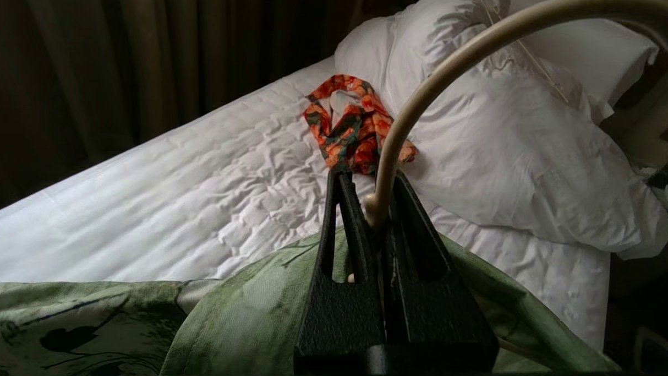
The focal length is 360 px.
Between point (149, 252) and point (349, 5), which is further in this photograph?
point (349, 5)

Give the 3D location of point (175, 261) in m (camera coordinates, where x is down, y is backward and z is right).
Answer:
(0.146, -0.707, -0.314)

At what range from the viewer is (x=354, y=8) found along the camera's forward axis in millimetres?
1482

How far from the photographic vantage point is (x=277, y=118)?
1095mm

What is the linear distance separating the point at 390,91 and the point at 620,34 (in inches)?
32.50

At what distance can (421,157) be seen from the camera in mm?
964

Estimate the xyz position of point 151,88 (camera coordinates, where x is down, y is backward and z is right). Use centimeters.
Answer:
(-44.3, -157.9, -81.4)

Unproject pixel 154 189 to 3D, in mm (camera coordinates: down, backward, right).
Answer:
(4, -813, -410)

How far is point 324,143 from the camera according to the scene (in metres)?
1.035

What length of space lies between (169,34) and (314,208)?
1.188 m

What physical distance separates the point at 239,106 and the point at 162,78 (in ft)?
2.326

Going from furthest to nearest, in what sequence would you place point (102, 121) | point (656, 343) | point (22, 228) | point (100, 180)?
point (102, 121)
point (656, 343)
point (100, 180)
point (22, 228)

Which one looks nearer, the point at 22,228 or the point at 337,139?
the point at 22,228

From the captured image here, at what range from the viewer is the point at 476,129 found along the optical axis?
0.905 m

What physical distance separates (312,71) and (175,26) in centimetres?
69.0

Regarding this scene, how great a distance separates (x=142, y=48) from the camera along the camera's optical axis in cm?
148.9

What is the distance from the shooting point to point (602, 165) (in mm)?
907

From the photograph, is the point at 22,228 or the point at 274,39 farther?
the point at 274,39

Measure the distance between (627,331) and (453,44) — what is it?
116.8 cm

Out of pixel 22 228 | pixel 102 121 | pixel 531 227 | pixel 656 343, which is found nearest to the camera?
pixel 22 228

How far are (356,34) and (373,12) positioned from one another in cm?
31.3

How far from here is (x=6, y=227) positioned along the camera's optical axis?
2.178ft

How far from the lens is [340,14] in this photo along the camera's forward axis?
77.93 inches
